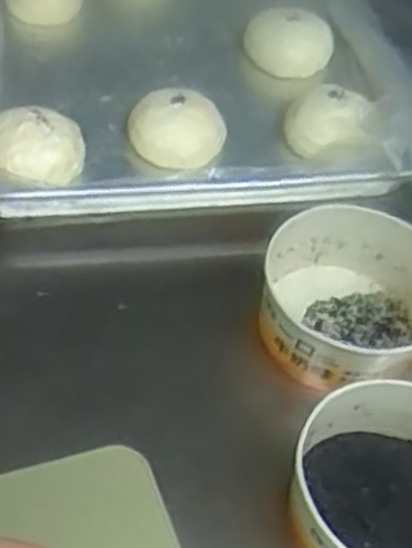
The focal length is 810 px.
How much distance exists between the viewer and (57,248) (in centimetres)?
66.8

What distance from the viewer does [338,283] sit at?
0.657 meters

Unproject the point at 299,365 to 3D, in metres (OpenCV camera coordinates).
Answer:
(0.064, 0.064, 0.569)

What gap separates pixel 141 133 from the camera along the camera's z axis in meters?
0.695

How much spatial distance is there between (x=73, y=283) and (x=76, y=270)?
1.5cm

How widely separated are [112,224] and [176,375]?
17.4 centimetres

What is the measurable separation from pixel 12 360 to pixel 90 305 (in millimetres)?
73

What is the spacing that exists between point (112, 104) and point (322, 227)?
242mm

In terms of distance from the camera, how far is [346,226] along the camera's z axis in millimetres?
628

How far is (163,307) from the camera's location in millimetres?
615

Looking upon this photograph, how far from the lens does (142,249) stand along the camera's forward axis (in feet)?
2.254

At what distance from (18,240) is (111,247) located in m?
0.077

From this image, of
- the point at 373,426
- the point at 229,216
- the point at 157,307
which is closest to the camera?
the point at 373,426

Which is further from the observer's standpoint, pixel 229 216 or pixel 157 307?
pixel 229 216

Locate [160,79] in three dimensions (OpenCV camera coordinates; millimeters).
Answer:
(-44, -181, 777)

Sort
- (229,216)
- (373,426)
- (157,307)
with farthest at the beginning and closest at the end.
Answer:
(229,216)
(157,307)
(373,426)

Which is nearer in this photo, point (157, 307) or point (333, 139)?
point (157, 307)

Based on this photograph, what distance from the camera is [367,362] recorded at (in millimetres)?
548

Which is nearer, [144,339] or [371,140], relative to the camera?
[144,339]

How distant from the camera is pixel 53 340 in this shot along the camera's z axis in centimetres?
60.9

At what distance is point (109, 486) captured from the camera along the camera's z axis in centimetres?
48.5

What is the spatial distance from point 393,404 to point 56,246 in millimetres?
300

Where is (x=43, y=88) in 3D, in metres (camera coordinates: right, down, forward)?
(-0.155, -0.175, 0.775)
